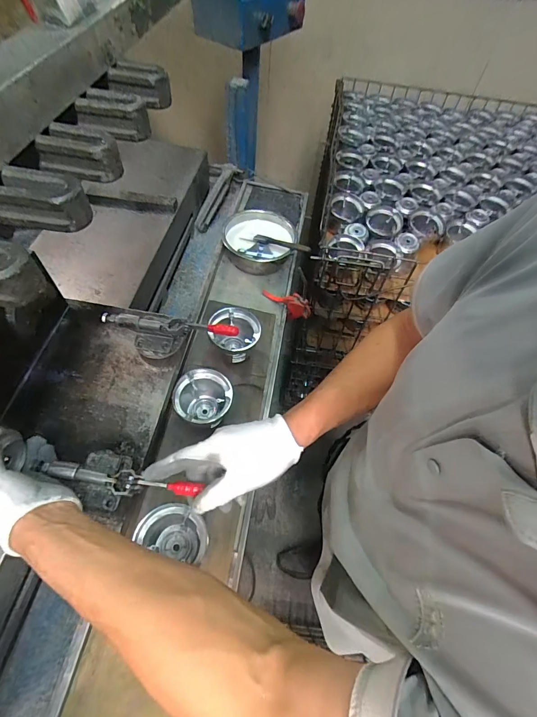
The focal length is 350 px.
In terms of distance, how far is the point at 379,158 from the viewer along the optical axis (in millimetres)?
982

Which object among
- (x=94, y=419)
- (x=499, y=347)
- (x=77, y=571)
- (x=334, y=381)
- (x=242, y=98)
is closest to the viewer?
(x=499, y=347)

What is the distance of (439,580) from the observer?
0.658ft

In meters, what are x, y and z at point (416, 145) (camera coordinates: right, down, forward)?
(0.439, -0.633, 1.027)

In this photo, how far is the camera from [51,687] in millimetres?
461

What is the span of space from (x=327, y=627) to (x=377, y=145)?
3.774 feet

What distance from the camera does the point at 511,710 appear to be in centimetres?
14.7

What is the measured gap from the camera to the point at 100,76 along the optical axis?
1.059ft

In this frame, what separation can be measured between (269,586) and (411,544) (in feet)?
3.602

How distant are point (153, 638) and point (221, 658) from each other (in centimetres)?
5.3

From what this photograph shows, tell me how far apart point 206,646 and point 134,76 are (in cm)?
49.3

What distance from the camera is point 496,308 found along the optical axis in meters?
0.233

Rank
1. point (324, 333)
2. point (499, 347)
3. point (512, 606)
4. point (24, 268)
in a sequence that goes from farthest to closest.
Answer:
point (324, 333) → point (499, 347) → point (24, 268) → point (512, 606)

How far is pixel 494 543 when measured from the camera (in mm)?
181

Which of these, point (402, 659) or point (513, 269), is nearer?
point (402, 659)

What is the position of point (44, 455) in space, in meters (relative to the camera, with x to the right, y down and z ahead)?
(-0.257, 0.111, 0.397)

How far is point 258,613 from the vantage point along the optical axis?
289mm

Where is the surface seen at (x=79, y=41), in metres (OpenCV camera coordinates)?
(-0.156, -0.261, 0.285)

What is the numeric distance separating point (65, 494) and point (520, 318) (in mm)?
408

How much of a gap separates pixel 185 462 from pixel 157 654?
0.146 m

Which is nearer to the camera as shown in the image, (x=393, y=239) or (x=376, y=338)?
(x=376, y=338)

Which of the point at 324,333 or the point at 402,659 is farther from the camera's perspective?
the point at 324,333

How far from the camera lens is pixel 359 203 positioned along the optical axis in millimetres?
896
